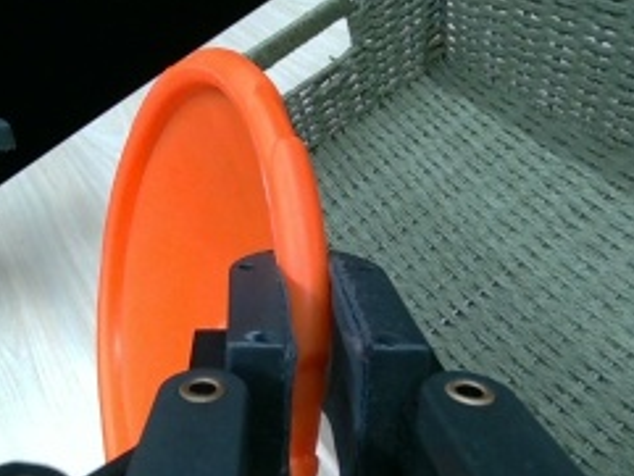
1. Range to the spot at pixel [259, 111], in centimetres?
~11 cm.
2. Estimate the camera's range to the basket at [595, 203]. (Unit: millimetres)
~393 mm.
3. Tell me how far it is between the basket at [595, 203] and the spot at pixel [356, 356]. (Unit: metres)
~0.36 m.
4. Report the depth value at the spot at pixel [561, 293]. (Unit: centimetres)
~36 cm.
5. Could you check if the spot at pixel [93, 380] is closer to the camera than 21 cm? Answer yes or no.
No.
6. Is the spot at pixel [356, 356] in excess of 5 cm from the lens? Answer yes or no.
Yes.
